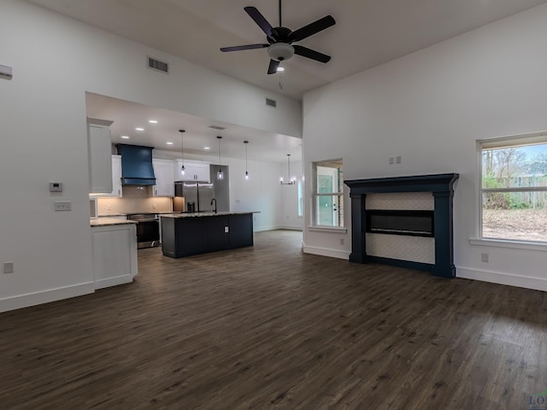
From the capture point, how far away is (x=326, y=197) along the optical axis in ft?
21.5

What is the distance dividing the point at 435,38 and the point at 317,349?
16.3 feet

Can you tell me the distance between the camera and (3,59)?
3531mm

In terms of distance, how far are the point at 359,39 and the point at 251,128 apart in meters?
2.75

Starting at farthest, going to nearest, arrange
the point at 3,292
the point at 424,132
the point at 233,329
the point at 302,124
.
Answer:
the point at 302,124
the point at 424,132
the point at 3,292
the point at 233,329

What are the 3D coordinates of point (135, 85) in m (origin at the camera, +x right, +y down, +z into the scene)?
(-2.19, -1.90, 4.57)

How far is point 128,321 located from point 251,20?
13.7 feet

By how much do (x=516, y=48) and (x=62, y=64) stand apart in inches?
247

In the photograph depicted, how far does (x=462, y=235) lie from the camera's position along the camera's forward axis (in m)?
4.31

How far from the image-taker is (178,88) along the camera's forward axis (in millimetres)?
5055

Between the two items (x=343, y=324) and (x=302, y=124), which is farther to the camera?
(x=302, y=124)

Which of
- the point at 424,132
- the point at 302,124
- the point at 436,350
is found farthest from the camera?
the point at 302,124

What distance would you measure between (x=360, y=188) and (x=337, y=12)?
9.72 ft

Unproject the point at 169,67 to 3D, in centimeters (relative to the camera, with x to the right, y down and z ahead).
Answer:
(-179, -238, 494)

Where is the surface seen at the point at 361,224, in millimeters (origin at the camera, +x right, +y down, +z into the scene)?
(1767, 382, 5458)

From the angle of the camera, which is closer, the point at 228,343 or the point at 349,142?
the point at 228,343

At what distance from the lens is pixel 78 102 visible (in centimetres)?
403

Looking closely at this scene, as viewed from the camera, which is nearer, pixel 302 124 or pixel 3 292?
pixel 3 292

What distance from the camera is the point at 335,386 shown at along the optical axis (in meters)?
1.90

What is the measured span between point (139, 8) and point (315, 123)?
387 cm

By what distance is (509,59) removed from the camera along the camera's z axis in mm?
3827

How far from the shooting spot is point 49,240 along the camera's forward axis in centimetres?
382

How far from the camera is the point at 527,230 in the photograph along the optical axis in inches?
151
